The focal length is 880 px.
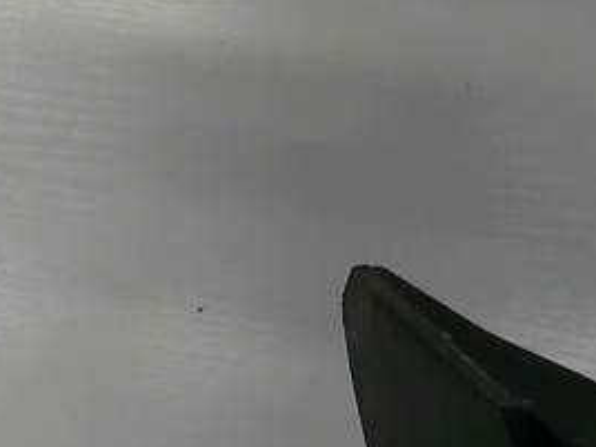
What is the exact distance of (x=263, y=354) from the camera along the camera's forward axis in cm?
31.0

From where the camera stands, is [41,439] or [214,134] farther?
[41,439]

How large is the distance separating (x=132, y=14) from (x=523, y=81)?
4.94 inches

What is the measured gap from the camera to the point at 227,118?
0.939ft

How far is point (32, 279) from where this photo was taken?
29.9 cm

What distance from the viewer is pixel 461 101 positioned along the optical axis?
28.8cm

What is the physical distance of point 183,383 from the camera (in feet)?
1.02

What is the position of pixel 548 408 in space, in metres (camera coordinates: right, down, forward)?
(0.023, 0.018, 0.090)

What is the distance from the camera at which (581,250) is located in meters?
0.30

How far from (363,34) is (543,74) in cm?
5.7

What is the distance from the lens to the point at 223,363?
311mm

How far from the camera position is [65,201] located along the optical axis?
29.2cm

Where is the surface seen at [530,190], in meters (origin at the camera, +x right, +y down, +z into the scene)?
(0.073, -0.011, 0.298)

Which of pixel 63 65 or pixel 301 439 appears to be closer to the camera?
pixel 63 65

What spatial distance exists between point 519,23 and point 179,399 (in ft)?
0.56

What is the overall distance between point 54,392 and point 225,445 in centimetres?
6.5

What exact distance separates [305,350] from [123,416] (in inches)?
2.78

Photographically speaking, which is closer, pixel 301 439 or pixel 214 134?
pixel 214 134

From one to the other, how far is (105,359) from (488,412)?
236 mm

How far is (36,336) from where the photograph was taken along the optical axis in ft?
1.00

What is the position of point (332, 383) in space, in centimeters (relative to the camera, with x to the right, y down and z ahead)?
(1.1, 5.6, 31.4)
